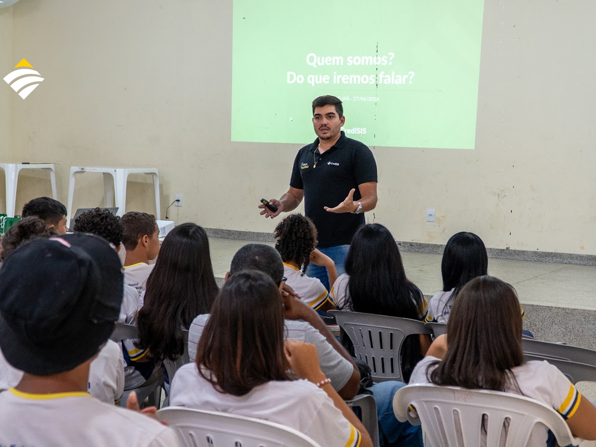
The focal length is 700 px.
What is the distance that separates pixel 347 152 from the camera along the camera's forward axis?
3.84 m

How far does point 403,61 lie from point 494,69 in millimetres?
830

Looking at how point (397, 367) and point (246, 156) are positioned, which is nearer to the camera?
point (397, 367)

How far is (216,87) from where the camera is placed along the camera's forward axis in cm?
729

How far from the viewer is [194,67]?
7.36 metres

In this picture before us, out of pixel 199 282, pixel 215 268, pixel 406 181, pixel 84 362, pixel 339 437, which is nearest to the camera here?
pixel 84 362

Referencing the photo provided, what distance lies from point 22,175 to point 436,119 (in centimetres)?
484

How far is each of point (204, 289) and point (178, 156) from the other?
5240 millimetres

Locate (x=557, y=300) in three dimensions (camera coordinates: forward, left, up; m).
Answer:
(4.43, -1.65, -0.49)

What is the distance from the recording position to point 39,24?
8.07 meters

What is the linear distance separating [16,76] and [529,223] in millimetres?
5924

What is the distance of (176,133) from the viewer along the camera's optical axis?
7.52m

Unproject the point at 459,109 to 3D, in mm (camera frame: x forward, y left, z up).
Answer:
(6313, -1463, 1035)

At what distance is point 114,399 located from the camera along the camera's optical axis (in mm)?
1846

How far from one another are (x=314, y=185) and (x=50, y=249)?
3029 mm

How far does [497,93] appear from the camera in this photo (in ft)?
20.4

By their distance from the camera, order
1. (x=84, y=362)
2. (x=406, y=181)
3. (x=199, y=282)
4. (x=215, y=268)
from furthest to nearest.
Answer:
1. (x=406, y=181)
2. (x=215, y=268)
3. (x=199, y=282)
4. (x=84, y=362)

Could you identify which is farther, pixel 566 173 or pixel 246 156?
pixel 246 156

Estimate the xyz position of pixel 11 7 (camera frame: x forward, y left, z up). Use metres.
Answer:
(8.17, 3.27, 2.47)

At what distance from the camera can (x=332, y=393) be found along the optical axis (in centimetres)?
165

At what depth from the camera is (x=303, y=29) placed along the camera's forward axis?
6.80m

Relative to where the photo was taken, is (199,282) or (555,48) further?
(555,48)

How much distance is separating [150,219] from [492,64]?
417 cm
